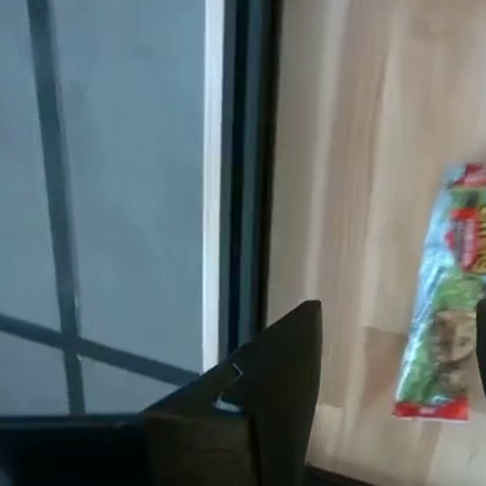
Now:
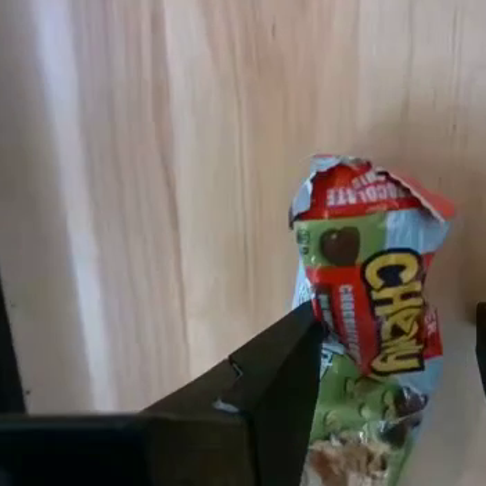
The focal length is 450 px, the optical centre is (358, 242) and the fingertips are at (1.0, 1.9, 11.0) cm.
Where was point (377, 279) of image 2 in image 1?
[485, 216]
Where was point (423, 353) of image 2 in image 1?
out of view
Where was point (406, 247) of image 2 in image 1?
out of view
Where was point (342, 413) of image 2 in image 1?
[454, 296]
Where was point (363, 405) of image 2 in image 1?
[466, 291]
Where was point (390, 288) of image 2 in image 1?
out of view
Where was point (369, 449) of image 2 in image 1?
[468, 315]
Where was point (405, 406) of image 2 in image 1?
out of view
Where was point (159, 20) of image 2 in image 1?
[380, 93]
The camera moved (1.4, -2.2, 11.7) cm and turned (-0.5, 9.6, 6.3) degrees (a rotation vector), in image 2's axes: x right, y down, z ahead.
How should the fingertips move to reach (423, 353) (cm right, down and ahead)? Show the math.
Match in image 1: out of view, so can't triangulate
Depth by eye ≈ 9.8 cm
Right of the camera = (x − centre x) × depth ÷ focal length = (423 − 358) × 9.8 ÷ 450 = 1.4 cm
Down from the camera = (y − centre y) × depth ÷ focal length = (353 − 242) × 9.8 ÷ 450 = 2.4 cm
Offset = (right, down, depth) − fingertips = (1.4, 2.4, 9.8) − (1.0, 1.9, 11.0) = (0.4, 0.5, -1.2) cm
Between the fingers? yes
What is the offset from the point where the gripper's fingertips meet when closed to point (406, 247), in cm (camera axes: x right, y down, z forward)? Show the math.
Match in image 1: out of view, so can't triangulate
Depth by eye ≈ 9.1 cm
Right of the camera = (x − centre x) × depth ÷ focal length = (406 − 358) × 9.1 ÷ 450 = 1.0 cm
Down from the camera = (y − centre y) × depth ÷ focal length = (247 − 242) × 9.1 ÷ 450 = 0.1 cm
Offset = (right, down, depth) − fingertips = (1.0, 0.1, 9.1) − (1.0, 1.9, 11.0) = (0.0, -1.8, -1.9) cm
Between the fingers? no
